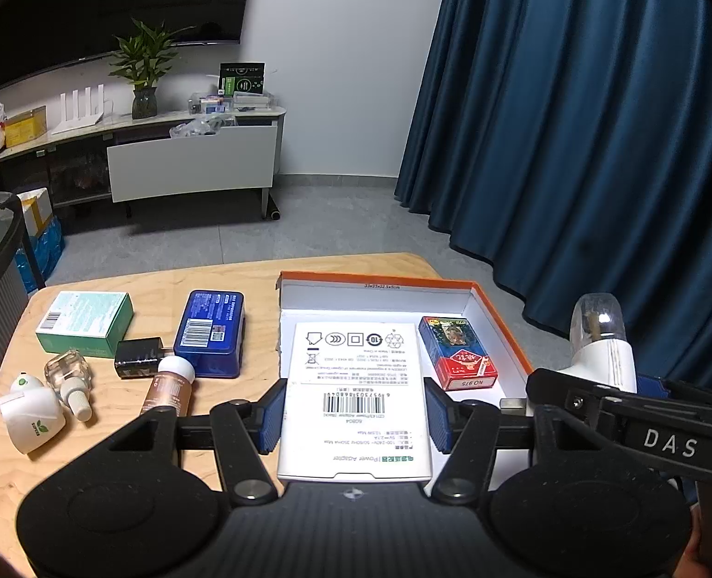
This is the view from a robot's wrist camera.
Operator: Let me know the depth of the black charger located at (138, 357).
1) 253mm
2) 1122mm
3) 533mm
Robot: 1
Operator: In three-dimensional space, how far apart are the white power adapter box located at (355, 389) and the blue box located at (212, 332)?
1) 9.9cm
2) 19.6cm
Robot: 2
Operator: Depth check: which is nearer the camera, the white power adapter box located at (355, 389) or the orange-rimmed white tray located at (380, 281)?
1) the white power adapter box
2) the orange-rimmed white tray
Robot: 1
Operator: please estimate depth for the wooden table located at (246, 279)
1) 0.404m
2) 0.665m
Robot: 1
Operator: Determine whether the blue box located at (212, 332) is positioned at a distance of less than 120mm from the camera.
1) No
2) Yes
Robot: 1
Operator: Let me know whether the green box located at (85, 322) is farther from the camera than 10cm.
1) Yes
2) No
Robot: 1
